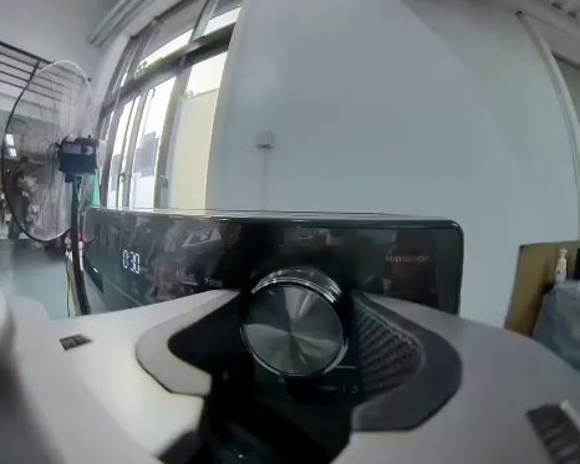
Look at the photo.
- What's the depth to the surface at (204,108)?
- It's roughly 150.5 cm from the lens.
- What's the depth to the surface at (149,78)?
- It's roughly 175.6 cm from the lens.
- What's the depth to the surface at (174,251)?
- It's roughly 12.2 cm from the lens.
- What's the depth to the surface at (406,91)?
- It's roughly 65.9 cm from the lens.
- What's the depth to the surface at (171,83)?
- It's roughly 167.3 cm from the lens.
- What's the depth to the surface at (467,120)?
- It's roughly 57.7 cm from the lens.
